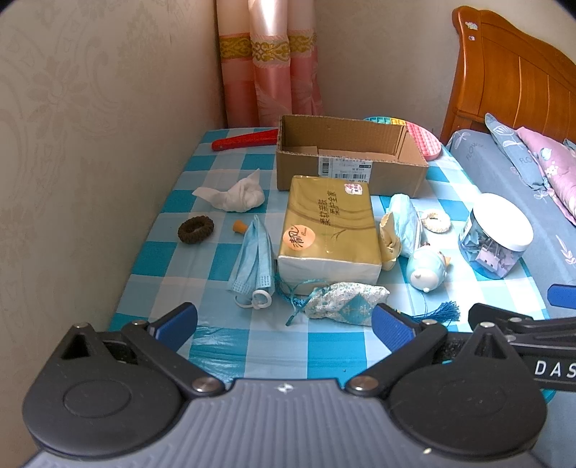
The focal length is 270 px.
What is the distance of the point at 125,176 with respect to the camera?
0.28 meters

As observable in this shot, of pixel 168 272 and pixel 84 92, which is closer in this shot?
pixel 84 92

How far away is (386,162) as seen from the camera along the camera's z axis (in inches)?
13.33

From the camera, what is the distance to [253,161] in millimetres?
457

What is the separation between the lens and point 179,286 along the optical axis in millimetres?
282

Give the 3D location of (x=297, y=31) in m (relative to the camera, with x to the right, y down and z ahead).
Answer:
(0.034, -0.516, 0.507)

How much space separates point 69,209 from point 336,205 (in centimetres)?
26.8

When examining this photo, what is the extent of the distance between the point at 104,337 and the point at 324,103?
1.25m

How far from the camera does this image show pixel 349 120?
1.387ft

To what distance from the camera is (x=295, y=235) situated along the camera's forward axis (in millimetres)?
247

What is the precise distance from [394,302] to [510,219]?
0.20 m

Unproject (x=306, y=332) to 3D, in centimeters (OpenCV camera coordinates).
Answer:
(2.1, 8.6, 24.4)

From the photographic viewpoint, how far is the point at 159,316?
25.4 centimetres

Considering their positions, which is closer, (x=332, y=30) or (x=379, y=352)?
(x=379, y=352)

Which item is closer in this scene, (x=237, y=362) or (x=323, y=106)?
(x=237, y=362)

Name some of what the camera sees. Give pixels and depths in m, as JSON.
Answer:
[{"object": "pop-it mat", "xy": [421, 135], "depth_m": 0.534}]

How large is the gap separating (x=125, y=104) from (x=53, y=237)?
7.15 inches

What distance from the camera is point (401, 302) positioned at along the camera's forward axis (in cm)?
26.2
